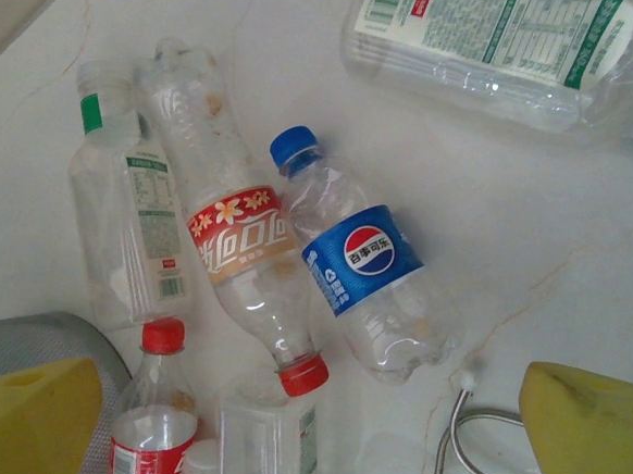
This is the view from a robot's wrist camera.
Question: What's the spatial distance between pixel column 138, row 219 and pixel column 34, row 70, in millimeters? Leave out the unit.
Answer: 245

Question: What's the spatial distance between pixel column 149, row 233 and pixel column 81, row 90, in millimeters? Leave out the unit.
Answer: 127

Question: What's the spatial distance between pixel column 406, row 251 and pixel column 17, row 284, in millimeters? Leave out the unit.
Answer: 417

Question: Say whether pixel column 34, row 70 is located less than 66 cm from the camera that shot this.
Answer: Yes

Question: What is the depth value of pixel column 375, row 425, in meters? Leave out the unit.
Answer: 0.285

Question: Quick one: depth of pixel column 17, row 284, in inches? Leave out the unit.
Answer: 17.2

